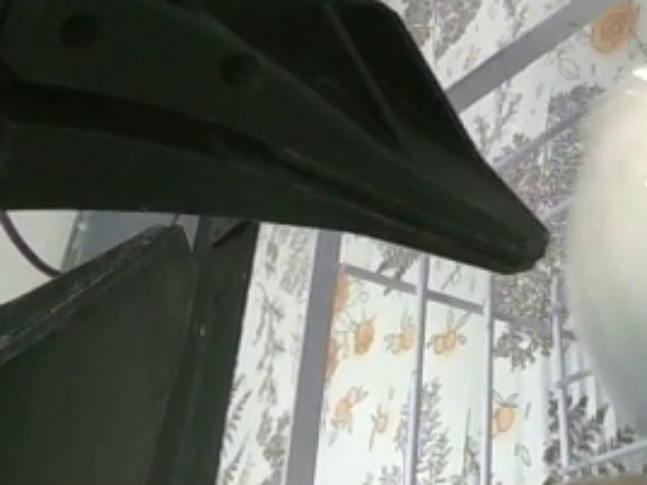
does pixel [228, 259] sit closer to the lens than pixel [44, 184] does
No.

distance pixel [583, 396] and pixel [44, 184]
0.233 metres.

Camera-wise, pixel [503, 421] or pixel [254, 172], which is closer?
Pixel [254, 172].

